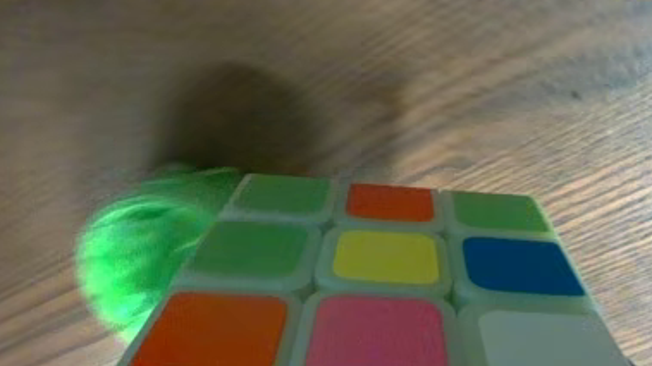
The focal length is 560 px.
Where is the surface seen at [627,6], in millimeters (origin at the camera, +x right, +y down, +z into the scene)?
(68, -40, 119)

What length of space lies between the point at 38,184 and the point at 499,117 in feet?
0.469

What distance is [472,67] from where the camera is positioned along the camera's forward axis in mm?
133

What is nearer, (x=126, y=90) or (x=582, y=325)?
(x=582, y=325)

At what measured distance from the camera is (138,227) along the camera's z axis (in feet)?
0.485

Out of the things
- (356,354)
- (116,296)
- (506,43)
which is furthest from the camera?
(116,296)

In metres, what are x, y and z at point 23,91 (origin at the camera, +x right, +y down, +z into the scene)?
(-0.090, -0.027, 0.169)

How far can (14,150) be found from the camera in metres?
0.179

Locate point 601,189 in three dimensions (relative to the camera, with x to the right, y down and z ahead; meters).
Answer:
(0.070, 0.002, 0.137)

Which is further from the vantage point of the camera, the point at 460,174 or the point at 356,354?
the point at 460,174

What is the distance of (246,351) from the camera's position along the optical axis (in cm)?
6.5

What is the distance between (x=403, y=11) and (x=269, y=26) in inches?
1.37

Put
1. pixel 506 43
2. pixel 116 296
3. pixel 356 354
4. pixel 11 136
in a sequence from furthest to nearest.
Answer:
pixel 11 136 > pixel 116 296 > pixel 506 43 > pixel 356 354

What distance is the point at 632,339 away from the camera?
15.2 centimetres

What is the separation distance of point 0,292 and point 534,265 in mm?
194

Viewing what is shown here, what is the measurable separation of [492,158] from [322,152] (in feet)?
0.148

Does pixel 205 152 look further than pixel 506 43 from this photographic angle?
Yes

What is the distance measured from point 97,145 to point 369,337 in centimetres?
13.1

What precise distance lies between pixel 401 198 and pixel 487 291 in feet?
0.095

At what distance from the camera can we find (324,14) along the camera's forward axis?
0.137m

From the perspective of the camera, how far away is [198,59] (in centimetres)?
15.0

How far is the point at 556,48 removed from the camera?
0.126 meters

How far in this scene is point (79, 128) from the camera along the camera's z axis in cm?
16.9
